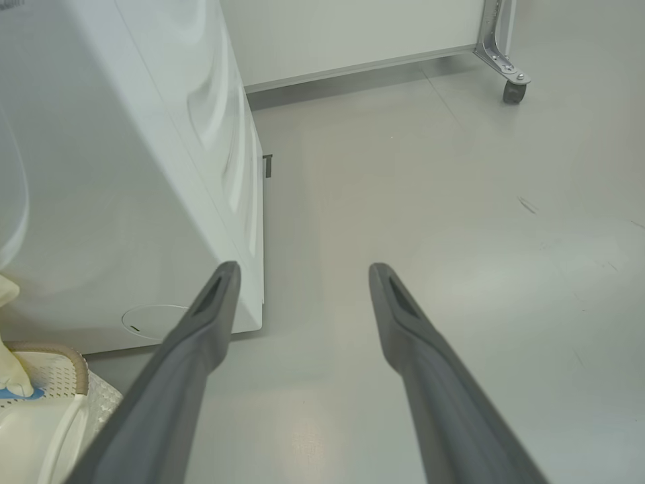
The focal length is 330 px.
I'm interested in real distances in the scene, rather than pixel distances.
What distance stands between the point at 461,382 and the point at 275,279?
0.449 m

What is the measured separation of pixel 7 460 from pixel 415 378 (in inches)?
21.88

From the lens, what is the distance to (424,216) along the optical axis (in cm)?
56.1

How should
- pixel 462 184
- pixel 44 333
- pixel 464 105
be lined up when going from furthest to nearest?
pixel 464 105, pixel 462 184, pixel 44 333

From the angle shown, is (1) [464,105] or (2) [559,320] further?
(1) [464,105]

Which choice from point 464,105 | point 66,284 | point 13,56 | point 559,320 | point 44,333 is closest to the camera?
point 13,56

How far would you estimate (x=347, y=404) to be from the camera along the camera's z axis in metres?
0.383

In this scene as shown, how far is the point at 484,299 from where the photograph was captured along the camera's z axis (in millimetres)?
454

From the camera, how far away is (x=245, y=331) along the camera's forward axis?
453 millimetres

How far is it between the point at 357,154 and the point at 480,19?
1.420ft

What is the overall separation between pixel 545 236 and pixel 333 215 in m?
0.318

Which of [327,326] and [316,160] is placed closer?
[327,326]

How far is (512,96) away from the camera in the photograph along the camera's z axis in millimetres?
735

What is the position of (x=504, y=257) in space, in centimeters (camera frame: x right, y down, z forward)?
(25.9, 2.2, 49.3)

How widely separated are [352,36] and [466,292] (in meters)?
0.600

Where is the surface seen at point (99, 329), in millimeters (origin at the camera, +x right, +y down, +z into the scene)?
(-263, 103, 364)

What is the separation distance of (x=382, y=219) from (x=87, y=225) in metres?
0.432

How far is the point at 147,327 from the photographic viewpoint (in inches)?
14.81

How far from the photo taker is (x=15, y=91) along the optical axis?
0.545 ft

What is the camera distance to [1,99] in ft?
0.560

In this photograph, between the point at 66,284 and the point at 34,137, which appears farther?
the point at 66,284

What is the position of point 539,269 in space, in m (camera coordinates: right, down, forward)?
(0.296, 0.038, 0.474)

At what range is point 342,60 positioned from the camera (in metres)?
0.766
